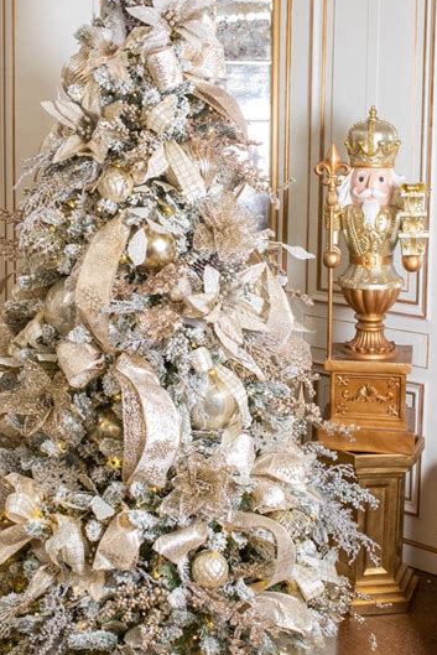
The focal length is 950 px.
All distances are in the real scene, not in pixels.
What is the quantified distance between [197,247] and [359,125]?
3.69 ft

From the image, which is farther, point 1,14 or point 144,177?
point 1,14

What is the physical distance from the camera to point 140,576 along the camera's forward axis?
2.03m

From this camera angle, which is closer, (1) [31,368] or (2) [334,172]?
(1) [31,368]

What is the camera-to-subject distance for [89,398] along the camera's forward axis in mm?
2118

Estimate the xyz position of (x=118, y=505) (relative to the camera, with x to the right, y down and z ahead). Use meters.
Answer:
(-0.22, 0.38, 2.05)

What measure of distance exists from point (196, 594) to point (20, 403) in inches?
22.6

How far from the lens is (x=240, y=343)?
7.09ft

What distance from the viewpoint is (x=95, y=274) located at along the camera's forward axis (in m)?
2.02

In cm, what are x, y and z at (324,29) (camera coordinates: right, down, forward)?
(38, -107, 340)

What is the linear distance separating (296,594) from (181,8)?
1.35m

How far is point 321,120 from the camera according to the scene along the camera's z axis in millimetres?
3456

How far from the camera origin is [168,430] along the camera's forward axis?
78.7 inches

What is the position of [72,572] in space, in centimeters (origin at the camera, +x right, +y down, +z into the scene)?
(-31, 52, 204)

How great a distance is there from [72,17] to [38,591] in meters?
2.11

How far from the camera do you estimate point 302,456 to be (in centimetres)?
226

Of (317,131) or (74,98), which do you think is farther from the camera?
(317,131)

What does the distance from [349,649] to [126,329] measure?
4.62ft

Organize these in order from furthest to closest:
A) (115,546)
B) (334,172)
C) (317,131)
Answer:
(317,131) → (334,172) → (115,546)

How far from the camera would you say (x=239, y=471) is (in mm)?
2119

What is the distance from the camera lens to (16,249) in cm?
228

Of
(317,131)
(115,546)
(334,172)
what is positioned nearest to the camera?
(115,546)

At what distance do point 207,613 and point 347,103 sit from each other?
2020mm
